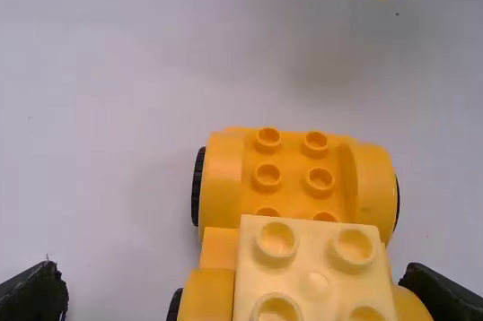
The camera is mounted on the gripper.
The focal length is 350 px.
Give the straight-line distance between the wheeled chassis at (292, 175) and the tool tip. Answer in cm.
approximately 3.8 cm
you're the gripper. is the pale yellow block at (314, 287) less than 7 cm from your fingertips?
yep
